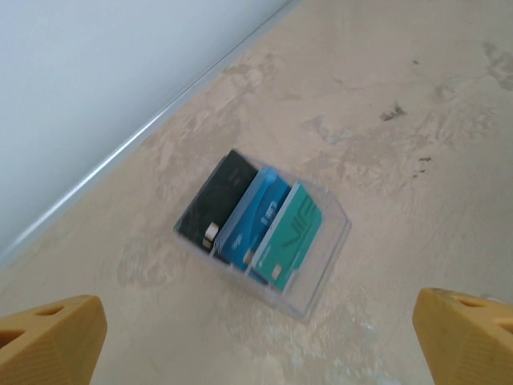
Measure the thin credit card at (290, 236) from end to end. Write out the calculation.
Real size ≈ 8.4 cm
Opposite edges: (266, 279), (312, 199)
Size in the image = √((312 - 266)² + (279 - 199)²) = 92 px
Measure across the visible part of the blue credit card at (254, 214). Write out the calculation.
Real size ≈ 8.9 cm
Opposite edges: (227, 260), (278, 175)
Size in the image = √((278 - 227)² + (260 - 175)²) = 99 px
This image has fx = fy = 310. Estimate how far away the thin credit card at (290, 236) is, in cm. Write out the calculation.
Depth = focal length × real size / size in the image = 310 × 8.4 / 92 = 28.3 cm
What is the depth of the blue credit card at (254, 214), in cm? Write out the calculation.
Depth = focal length × real size / size in the image = 310 × 8.9 / 99 = 27.9 cm
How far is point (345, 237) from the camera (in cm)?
29.9
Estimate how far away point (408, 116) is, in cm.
36.3
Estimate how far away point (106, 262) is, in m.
0.345
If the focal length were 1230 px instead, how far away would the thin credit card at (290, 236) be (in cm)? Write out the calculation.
Depth = focal length × real size / size in the image = 1230 × 8.4 / 92 = 112.3 cm
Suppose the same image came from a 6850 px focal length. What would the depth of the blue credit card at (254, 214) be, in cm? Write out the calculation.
Depth = focal length × real size / size in the image = 6850 × 8.9 / 99 = 615.8 cm
